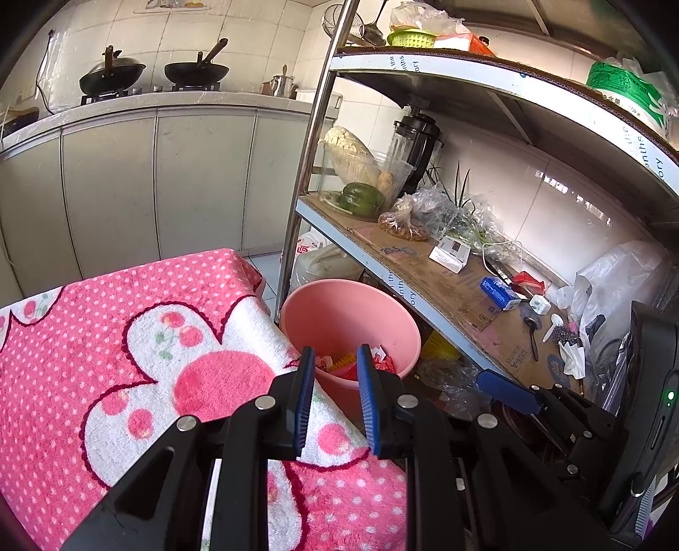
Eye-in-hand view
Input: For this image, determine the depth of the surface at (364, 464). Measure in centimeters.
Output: I'd say 19.2 cm.
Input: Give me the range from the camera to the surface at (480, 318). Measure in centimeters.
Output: Around 37.0 cm.
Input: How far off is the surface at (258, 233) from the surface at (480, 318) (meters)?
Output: Somewhere around 1.068 m.
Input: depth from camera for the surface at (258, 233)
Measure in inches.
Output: Its depth is about 47.0 in.
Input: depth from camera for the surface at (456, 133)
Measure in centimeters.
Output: About 63.9 cm from the camera.
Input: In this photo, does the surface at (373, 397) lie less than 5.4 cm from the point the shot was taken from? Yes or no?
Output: No
